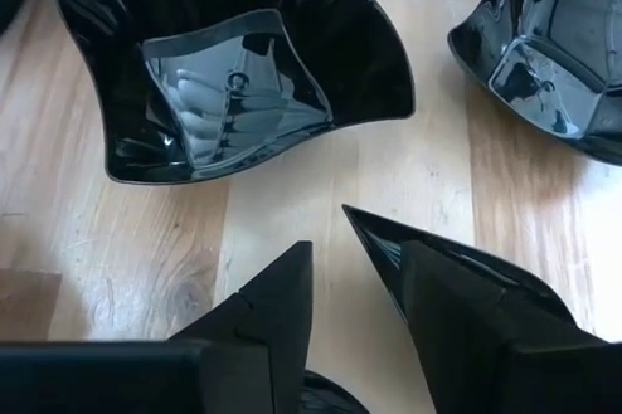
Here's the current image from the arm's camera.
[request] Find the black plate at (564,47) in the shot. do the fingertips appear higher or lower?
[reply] Lower
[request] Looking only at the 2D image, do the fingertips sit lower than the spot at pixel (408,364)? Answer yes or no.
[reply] No
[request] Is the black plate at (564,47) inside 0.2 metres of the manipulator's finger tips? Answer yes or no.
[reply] Yes
